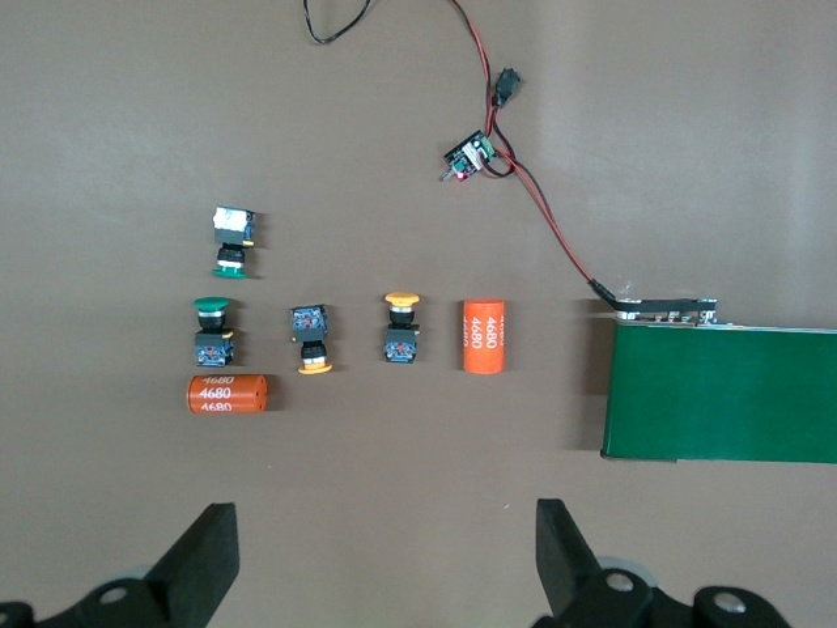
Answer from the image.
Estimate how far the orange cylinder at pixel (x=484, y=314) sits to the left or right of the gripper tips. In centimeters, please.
right by 8cm
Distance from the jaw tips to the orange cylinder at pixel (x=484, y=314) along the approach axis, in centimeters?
40cm
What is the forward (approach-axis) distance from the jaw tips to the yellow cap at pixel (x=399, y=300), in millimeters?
413mm
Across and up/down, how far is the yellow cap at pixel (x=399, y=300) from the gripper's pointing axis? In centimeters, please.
left by 2cm and up by 5cm
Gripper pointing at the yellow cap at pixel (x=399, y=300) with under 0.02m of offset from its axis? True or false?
false
